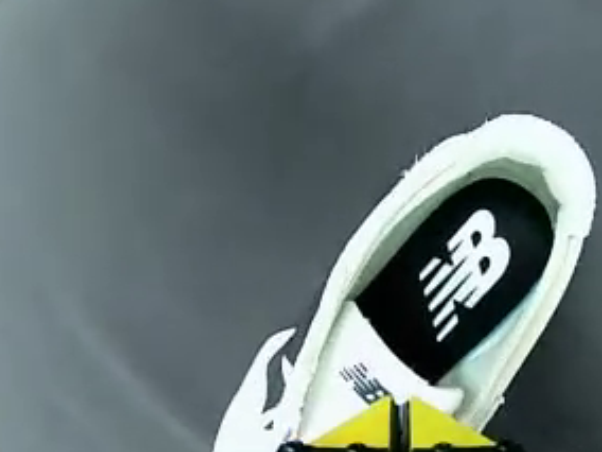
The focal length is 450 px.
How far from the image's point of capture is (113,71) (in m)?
0.329

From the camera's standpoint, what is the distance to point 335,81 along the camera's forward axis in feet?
0.854

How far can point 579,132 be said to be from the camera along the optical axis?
0.684ft

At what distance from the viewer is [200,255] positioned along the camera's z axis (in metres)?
0.286

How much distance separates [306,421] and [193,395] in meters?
0.153

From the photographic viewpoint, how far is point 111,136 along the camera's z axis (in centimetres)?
32.3

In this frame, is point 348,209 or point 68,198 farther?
point 68,198

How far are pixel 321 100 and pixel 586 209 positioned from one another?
0.177 m

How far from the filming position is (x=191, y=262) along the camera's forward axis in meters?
0.288

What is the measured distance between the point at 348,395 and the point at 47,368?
0.325 m

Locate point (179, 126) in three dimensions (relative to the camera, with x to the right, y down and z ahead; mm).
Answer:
(-87, -68, 299)

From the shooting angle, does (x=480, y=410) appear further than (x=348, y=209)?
No

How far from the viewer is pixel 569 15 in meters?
0.212

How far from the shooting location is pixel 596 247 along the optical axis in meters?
0.202

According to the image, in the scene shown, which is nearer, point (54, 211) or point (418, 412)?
point (418, 412)

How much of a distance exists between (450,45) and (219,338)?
230mm

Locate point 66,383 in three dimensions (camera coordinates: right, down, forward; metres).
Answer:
(-0.211, 0.130, 0.334)

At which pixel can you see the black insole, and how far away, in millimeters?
[461, 272], 191 millimeters
